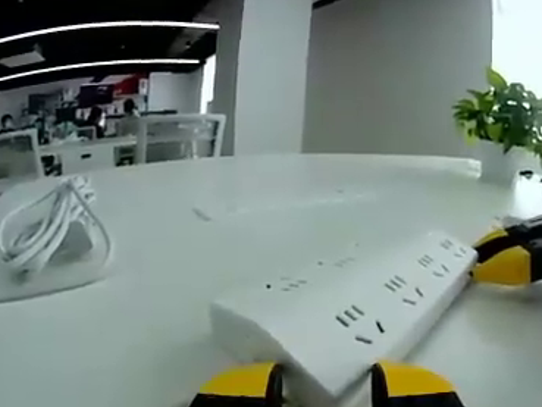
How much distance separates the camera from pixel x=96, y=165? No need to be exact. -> 194cm.
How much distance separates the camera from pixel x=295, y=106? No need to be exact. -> 291cm.
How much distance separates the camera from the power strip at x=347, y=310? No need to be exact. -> 13cm.
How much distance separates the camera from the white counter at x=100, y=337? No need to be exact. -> 16cm.
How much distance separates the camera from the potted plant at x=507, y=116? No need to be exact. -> 68cm.
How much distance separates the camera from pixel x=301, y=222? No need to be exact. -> 37cm.
